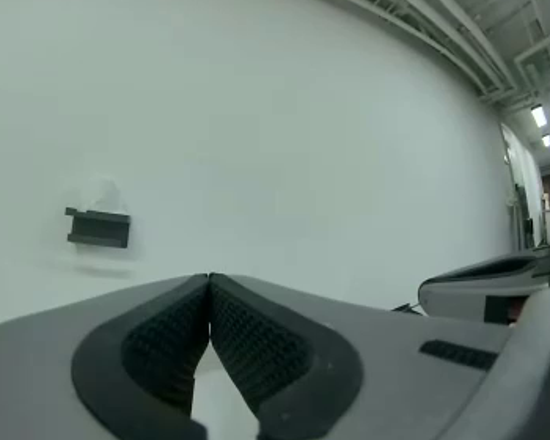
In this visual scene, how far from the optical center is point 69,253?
1.716 feet

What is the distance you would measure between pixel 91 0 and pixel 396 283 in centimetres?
187.9

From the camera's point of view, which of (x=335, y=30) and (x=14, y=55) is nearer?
(x=14, y=55)

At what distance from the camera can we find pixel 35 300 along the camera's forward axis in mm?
467

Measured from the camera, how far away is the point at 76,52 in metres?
0.489

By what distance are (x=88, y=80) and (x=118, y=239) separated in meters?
0.548

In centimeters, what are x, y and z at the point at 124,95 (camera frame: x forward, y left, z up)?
(59.3, 48.1, 40.1)

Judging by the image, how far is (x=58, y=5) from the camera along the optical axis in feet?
1.374

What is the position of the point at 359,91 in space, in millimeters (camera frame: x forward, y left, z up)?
(1161, -480, 650)

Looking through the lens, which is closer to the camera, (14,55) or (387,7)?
(14,55)

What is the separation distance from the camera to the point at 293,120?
922 millimetres

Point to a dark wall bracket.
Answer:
[98, 228]

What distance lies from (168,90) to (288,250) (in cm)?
71.0

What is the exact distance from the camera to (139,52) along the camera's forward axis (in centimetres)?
60.9

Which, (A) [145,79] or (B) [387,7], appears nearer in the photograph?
(A) [145,79]

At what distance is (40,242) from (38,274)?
0.094m

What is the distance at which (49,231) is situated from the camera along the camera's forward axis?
19.32 inches

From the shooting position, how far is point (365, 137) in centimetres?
113.6
